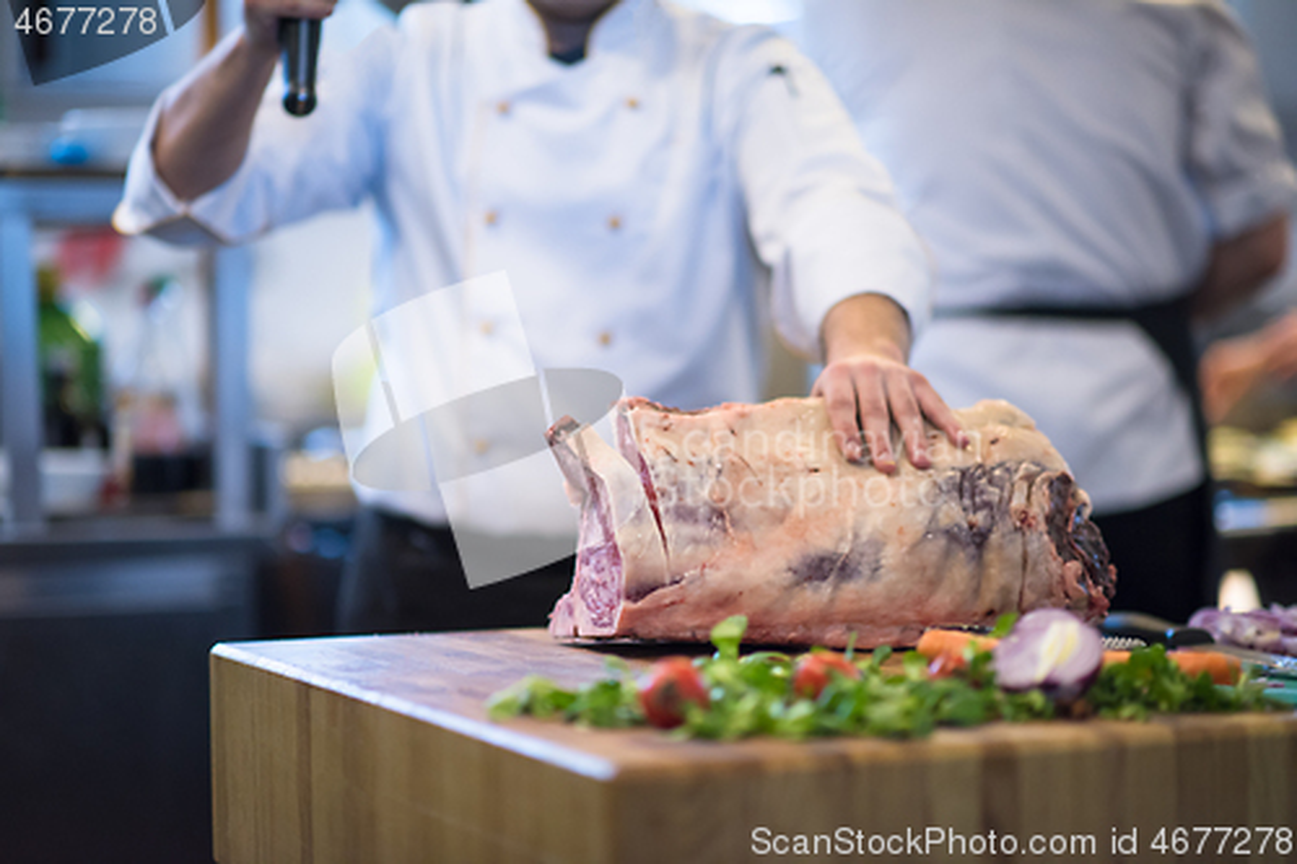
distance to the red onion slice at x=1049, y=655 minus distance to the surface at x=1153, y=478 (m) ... -1.2
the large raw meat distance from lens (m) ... 1.8
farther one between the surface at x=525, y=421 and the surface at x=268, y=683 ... surface at x=525, y=421
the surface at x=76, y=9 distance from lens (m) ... 2.2
